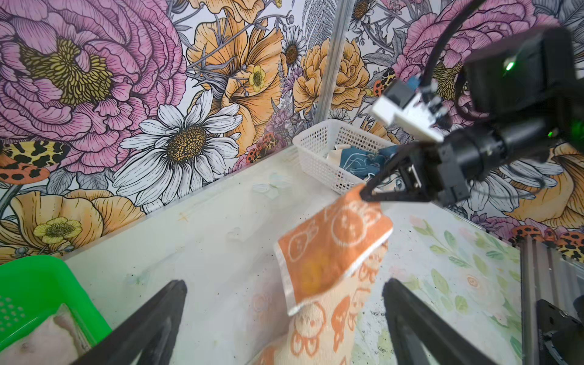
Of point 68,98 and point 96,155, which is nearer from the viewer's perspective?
point 68,98

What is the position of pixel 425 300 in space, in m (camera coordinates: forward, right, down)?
(0.415, 0.285, 0.236)

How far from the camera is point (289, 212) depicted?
1.805 ft

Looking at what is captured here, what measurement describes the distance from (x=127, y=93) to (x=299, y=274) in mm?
427

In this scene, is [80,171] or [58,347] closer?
[58,347]

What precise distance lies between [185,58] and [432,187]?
0.49 m

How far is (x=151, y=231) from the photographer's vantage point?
467 mm

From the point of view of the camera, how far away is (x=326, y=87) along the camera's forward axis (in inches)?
32.11

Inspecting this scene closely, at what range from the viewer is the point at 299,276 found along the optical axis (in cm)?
27.8

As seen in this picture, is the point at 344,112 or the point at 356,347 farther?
the point at 344,112

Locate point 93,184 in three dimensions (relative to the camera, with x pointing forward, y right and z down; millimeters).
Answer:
(411, -383, 17)

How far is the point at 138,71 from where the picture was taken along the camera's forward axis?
1.250ft

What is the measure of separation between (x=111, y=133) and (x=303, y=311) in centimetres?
44.9

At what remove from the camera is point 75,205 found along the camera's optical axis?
40.6cm

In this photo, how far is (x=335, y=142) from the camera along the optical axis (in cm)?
78.9

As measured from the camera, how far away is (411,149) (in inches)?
9.94

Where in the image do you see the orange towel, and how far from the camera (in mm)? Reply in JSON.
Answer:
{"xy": [328, 252], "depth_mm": 265}

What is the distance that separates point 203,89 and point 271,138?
0.991 feet
